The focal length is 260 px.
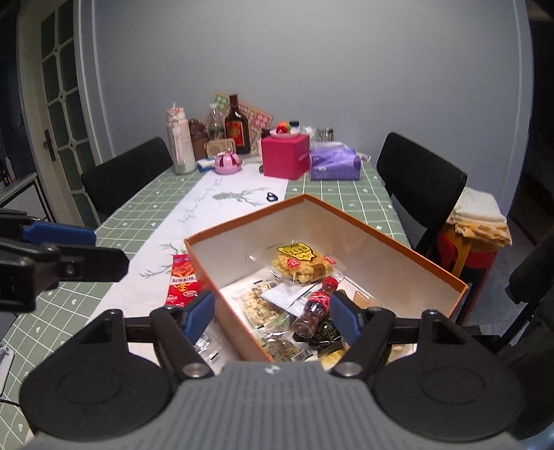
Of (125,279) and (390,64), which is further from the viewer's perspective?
(390,64)

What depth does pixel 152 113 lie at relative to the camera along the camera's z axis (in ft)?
3.342

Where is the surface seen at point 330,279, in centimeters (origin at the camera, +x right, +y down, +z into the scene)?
(7.9, 6.5, 35.4)

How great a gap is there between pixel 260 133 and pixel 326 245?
0.746 meters

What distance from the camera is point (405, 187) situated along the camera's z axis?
0.673 metres

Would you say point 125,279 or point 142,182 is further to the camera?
point 142,182

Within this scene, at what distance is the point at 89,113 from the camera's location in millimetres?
1012

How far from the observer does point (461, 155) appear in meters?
0.895

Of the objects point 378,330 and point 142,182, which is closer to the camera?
point 378,330

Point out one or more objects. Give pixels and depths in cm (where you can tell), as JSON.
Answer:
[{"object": "black clip", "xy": [273, 197]}, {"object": "clear packet", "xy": [204, 343]}, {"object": "red snack packet", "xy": [184, 280], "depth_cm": 41.8}, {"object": "pink box", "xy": [284, 156], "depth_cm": 73.6}, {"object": "purple tissue pack", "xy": [334, 163], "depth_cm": 71.7}, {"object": "open orange box", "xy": [377, 253], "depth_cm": 33.2}]

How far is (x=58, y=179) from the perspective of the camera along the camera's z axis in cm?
143.9

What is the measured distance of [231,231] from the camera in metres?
0.375

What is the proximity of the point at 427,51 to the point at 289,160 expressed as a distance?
745 millimetres

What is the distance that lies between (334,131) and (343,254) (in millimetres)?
728

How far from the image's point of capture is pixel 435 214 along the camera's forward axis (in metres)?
0.539

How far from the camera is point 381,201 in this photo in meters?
0.618

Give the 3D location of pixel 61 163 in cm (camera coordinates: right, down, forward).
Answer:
(-154.7, -50.5, 136.9)

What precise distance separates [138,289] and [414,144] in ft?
2.668
